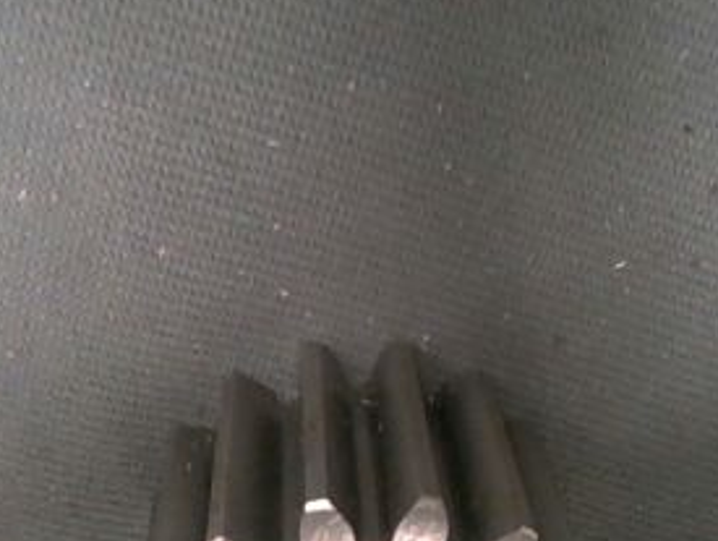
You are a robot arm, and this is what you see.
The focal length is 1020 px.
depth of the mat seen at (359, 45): 86 millimetres
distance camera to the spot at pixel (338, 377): 97 millimetres
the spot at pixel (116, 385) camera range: 98 millimetres
